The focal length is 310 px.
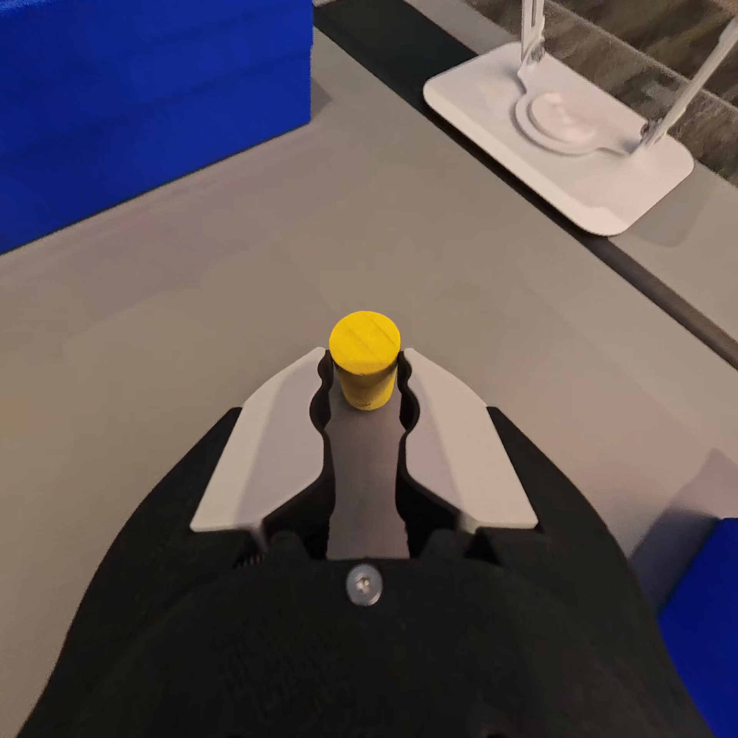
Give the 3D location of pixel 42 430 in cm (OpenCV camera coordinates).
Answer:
(-17.7, 3.3, 16.8)

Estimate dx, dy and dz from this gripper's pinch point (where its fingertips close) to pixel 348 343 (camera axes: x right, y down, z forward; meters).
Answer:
(-0.007, -0.004, -0.017)

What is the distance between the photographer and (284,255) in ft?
0.722

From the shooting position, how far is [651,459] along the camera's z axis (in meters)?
0.190

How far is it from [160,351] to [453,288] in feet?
0.643

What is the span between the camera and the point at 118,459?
0.166m

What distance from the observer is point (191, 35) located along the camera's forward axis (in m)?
0.173

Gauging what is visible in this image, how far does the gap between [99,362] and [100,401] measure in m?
0.024

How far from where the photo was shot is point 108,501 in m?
0.159

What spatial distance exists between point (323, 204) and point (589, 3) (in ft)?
10.081

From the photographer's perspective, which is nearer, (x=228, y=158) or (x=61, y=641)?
(x=61, y=641)

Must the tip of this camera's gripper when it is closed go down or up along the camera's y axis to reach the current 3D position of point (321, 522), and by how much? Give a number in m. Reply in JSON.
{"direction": "down", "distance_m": 0.044}

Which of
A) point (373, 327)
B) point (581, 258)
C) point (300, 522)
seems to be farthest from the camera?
point (581, 258)

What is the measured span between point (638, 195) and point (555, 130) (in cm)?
9.1

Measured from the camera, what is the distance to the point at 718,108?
1610 mm

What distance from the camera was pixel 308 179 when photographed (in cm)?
24.6

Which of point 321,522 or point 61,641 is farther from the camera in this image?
point 61,641

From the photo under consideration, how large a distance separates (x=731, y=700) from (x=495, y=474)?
14.5 cm

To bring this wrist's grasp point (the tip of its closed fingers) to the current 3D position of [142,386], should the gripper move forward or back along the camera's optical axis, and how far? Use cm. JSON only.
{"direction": "forward", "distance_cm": 3.5}

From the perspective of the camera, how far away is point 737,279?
0.246 m

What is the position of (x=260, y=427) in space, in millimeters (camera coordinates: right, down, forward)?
(-30, 16, 87)

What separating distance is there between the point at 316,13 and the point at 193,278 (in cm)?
34.2

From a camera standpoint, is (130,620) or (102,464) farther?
(102,464)

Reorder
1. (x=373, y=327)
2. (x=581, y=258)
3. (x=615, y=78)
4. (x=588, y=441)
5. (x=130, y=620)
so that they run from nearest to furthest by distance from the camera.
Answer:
(x=130, y=620), (x=373, y=327), (x=588, y=441), (x=581, y=258), (x=615, y=78)

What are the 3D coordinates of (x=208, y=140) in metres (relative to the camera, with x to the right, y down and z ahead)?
(-0.117, -0.167, 0.226)

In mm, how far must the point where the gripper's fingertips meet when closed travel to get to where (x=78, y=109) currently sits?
207

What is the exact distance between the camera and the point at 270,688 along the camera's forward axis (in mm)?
40
